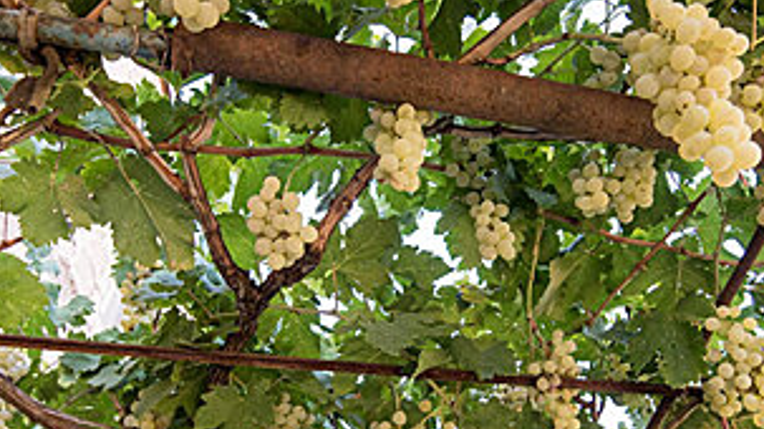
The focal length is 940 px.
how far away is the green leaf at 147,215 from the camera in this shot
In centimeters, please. 86.4
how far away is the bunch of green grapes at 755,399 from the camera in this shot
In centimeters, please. 93.3
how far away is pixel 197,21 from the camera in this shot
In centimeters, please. 68.8
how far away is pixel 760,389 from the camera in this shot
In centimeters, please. 93.7
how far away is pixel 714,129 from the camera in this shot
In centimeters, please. 66.5
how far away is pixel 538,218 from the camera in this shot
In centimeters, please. 102.5
